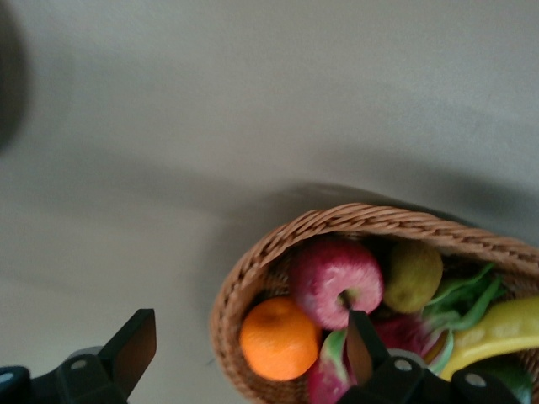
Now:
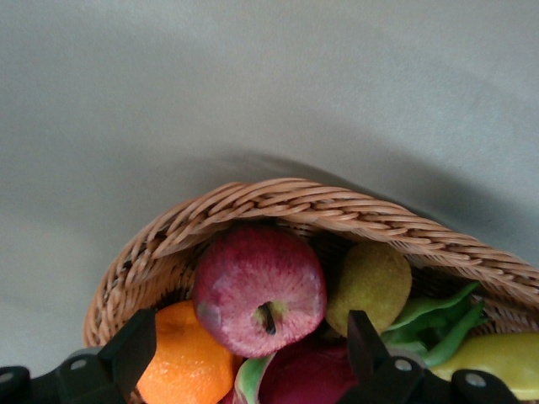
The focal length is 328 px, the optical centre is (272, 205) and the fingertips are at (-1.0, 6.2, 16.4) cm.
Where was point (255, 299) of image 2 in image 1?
[337, 288]
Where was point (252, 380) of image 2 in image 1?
[337, 346]
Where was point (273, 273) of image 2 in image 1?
[348, 270]
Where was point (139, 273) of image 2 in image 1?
[249, 280]
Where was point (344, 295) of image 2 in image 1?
[395, 281]
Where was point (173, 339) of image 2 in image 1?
[274, 325]
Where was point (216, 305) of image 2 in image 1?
[311, 295]
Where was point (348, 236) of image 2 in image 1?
[390, 237]
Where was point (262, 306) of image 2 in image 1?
[341, 293]
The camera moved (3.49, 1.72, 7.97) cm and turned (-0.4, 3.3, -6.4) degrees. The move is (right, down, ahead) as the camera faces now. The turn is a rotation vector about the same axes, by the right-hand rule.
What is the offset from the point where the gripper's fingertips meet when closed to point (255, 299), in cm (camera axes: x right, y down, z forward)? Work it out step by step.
Same point in image 1: (337, 288)
Lens distortion: small
Without the rotation = (337, 288) rotated by (0.4, -3.3, 6.4) degrees = (308, 290)
Shift in x = 308 - 255 = 53 px
Pixels from centre = 308 - 272 = 36 px
Depth = (focal length · move right - pixels from centre · move ahead) / shift = (328 · 3.49 - 36 · 7.97) / 53 = (1144.72 - 286.92) / 53 = 857.8 / 53 = 16.2 cm
Right of the camera = (x - centre x) · depth / focal length = (255 - 272) · 16.2 / 328 = -0.8 cm
Down from the camera = (y - centre y) · depth / focal length = (299 - 205) · 16.2 / 328 = 4.6 cm
Offset = (right, down, depth) - fingertips = (-0.8, 4.6, 16.2) - (-1.0, 6.2, 16.4) = (0.2, -1.6, -0.2) cm
Would the fingertips close on that exact spot? maybe
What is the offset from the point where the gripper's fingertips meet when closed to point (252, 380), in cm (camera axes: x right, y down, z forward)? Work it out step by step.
Same point in image 1: (337, 346)
Lens distortion: small
Without the rotation = (337, 346) rotated by (0.4, -3.3, 6.4) degrees = (302, 347)
Shift in x = 302 - 252 = 50 px
Pixels from centre = 302 - 272 = 30 px
Depth = (focal length · move right - pixels from centre · move ahead) / shift = (328 · 3.49 - 30 · 7.97) / 50 = (1144.72 - 239.1) / 50 = 905.62 / 50 = 18.1 cm
Right of the camera = (x - centre x) · depth / focal length = (252 - 272) · 18.1 / 328 = -1.1 cm
Down from the camera = (y - centre y) · depth / focal length = (380 - 205) · 18.1 / 328 = 9.7 cm
Offset = (right, down, depth) - fingertips = (-1.1, 9.7, 18.1) - (-1.0, 6.2, 16.4) = (-0.1, 3.5, 1.7) cm
Would the fingertips close on that exact spot? no
